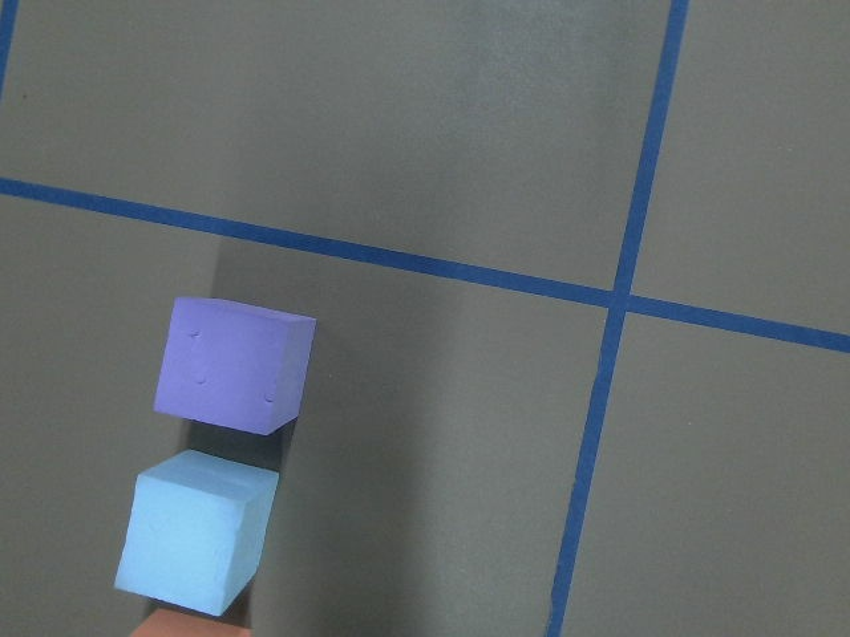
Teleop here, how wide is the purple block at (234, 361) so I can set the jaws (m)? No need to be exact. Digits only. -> 0.08
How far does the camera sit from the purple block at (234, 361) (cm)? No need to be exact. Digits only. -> 31
